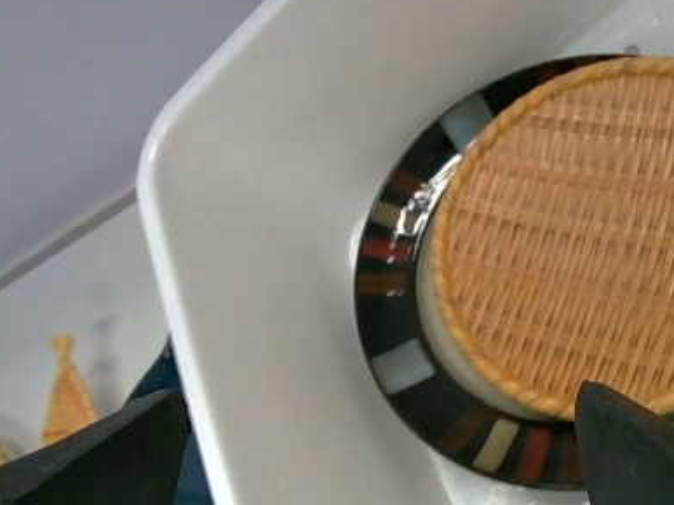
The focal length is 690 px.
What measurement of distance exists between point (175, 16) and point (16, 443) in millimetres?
437

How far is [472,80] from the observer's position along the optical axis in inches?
15.14

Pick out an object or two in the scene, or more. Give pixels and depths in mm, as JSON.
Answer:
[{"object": "woven plate", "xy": [627, 234], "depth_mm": 304}, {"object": "striped plate", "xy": [401, 267], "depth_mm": 374}]

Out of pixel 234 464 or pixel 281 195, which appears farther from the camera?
pixel 281 195

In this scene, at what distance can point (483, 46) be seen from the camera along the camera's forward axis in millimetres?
368

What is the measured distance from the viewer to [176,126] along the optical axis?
36.1 cm

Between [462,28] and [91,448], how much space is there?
30.5 centimetres

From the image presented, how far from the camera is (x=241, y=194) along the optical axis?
377 mm

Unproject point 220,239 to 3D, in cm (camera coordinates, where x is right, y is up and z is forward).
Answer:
(-5.8, 0.6, 35.8)

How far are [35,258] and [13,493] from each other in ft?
2.432

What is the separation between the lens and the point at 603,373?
0.289 meters

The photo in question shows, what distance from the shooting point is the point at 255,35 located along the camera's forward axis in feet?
1.100

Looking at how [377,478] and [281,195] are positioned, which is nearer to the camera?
[377,478]

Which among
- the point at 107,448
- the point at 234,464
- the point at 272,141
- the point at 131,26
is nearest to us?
the point at 107,448

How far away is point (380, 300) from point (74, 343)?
16.35 inches

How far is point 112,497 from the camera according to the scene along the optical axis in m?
0.112

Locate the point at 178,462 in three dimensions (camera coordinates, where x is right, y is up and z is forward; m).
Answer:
(-0.033, -0.044, 0.144)

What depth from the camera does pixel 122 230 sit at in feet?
2.238
